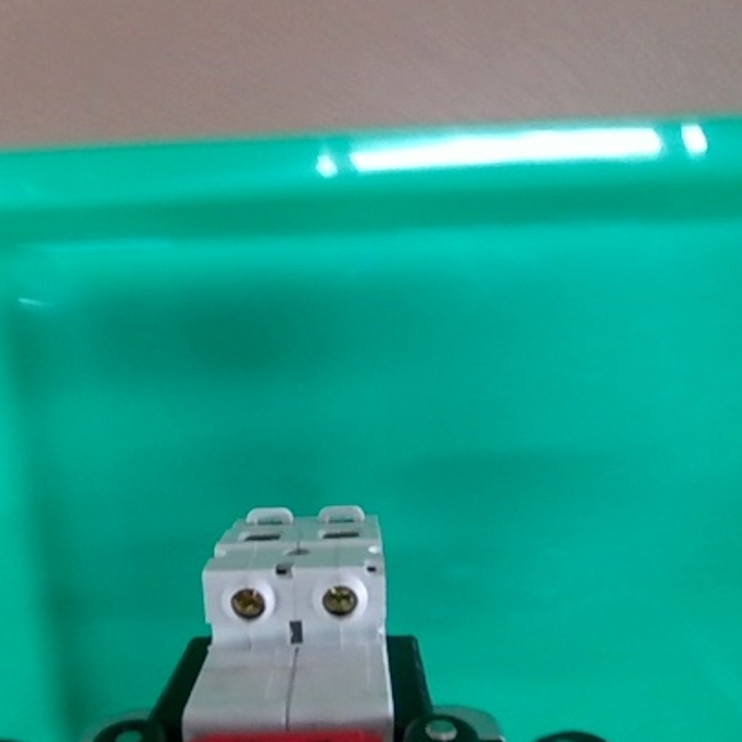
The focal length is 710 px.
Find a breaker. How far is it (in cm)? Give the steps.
Location: (290, 709)
Edges: (196, 678), (389, 678)
Size in pixels = 389 − 196 = 193 px
True size ≈ 3.5 cm
Distance from the camera = focal length × true size / size in pixels = 710 × 3.5 / 193 = 12.9 cm
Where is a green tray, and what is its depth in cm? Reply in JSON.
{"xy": [611, 361], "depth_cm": 21.2}
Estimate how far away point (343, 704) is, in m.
0.12
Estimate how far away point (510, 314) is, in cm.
21.1
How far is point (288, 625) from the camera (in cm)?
13.9
